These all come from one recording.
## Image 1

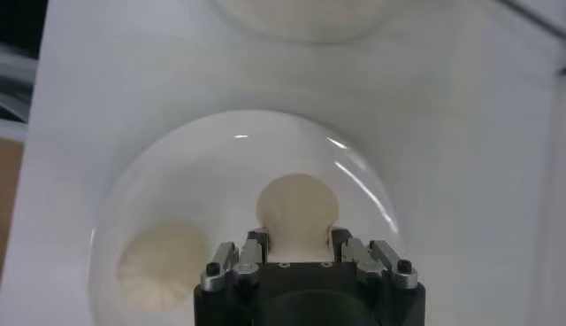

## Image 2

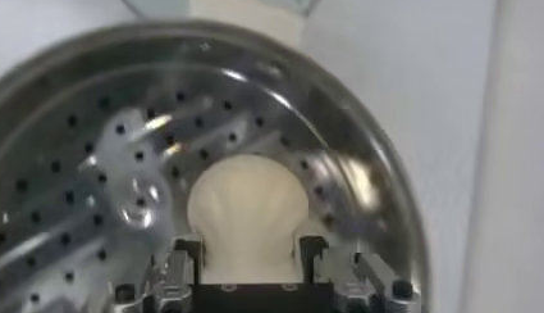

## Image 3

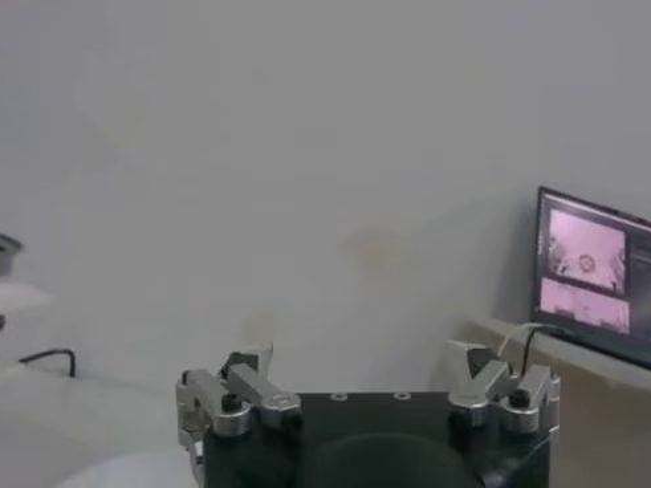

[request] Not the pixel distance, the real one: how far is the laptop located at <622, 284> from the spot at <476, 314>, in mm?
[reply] Best guess: 266 mm.
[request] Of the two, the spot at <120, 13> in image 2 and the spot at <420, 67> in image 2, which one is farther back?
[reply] My answer is the spot at <420, 67> in image 2.
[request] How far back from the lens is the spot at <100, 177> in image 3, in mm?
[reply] The depth is 716 mm.
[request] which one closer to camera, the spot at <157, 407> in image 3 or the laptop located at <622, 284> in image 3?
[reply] The nearer one is the spot at <157, 407> in image 3.
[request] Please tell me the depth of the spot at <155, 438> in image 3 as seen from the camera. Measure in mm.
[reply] 576 mm from the camera.
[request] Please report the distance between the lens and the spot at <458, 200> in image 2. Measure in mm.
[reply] Approximately 516 mm.
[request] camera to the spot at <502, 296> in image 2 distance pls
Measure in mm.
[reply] Roughly 491 mm.
